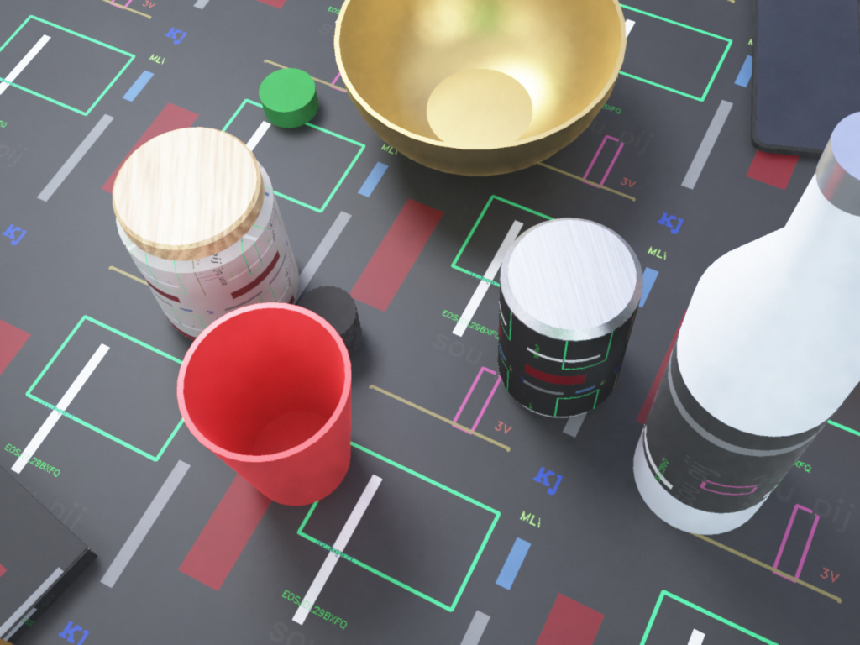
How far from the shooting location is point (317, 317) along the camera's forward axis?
1.699 feet

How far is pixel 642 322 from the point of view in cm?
63.0

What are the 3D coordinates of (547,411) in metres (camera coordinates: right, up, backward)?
(0.069, -0.053, -0.593)

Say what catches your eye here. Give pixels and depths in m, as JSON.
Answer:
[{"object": "bowl", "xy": [479, 76], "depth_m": 0.725}, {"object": "cap", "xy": [289, 97], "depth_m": 0.706}]

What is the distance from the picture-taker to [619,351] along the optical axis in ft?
1.793

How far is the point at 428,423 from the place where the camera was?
605mm

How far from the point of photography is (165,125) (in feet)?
2.369

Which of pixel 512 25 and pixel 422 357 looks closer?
pixel 422 357

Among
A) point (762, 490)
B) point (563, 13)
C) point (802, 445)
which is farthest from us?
point (563, 13)

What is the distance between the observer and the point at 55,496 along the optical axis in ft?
1.951

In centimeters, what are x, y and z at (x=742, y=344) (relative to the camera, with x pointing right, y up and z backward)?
(12.3, -0.9, -39.7)

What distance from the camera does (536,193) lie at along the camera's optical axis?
0.680m

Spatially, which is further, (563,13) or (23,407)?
(563,13)

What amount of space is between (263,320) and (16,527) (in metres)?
0.191

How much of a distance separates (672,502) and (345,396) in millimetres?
188

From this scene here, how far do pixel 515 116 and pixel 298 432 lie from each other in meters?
0.272

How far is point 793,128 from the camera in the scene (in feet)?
2.246

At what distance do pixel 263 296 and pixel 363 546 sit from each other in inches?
6.20
